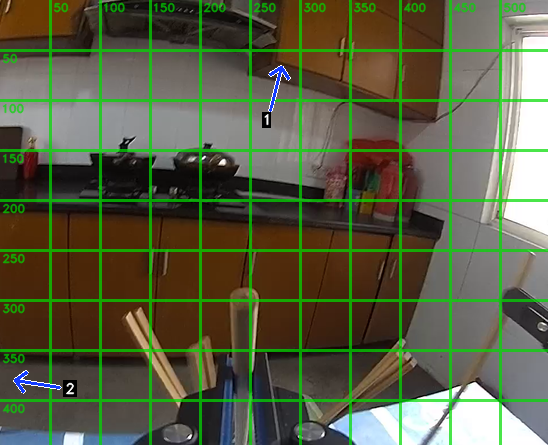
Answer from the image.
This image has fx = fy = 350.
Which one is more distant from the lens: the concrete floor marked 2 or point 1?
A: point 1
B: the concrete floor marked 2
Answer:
A
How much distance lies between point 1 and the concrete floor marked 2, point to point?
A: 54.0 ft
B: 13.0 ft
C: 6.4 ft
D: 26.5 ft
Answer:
C
